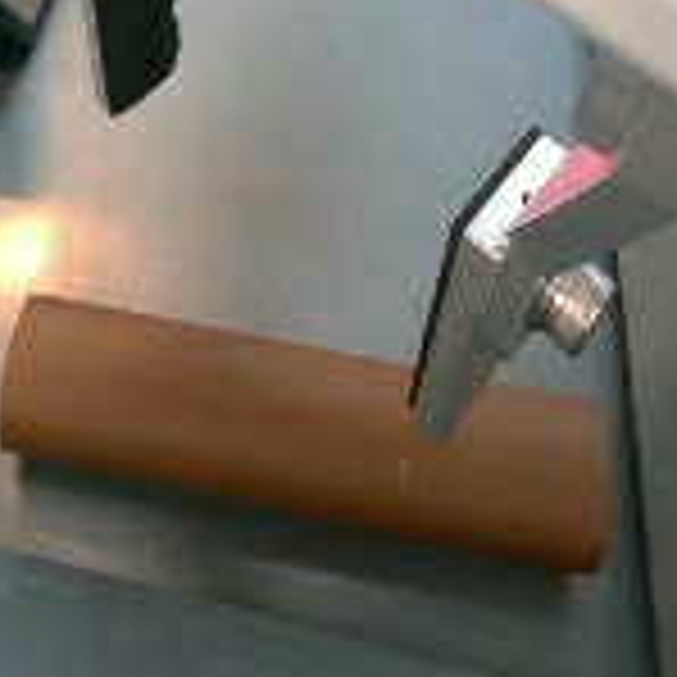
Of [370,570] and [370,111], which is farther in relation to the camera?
[370,111]

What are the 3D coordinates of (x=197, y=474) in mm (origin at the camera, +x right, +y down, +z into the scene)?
(-35, 25, 172)

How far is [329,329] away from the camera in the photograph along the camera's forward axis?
0.705 ft

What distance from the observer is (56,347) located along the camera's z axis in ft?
0.562

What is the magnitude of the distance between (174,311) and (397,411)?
74 millimetres

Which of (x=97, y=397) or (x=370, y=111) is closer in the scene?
(x=97, y=397)

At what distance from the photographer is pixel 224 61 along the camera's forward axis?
26.1cm

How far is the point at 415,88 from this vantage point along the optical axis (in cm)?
26.5

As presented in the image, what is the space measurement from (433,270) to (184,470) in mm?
97

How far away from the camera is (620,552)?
0.196 meters

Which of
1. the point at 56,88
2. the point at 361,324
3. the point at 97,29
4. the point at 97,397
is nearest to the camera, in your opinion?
the point at 97,29

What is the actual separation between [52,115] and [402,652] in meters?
0.176

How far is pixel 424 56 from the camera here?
0.274 meters

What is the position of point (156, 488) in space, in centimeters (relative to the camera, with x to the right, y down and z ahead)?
(-4.9, 3.0, 18.5)

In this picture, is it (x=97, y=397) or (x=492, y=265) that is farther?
(x=97, y=397)

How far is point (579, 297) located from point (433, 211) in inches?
5.16

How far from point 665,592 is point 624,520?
0.022 meters

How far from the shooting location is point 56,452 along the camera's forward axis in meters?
0.172

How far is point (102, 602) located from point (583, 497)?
0.114 metres

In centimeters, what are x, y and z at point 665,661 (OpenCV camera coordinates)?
(7.5, 5.6, 17.4)

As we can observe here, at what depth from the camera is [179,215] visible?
22.6 cm

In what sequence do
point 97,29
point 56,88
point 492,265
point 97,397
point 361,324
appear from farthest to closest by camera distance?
point 56,88, point 361,324, point 97,397, point 97,29, point 492,265

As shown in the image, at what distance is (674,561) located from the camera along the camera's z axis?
0.182 metres
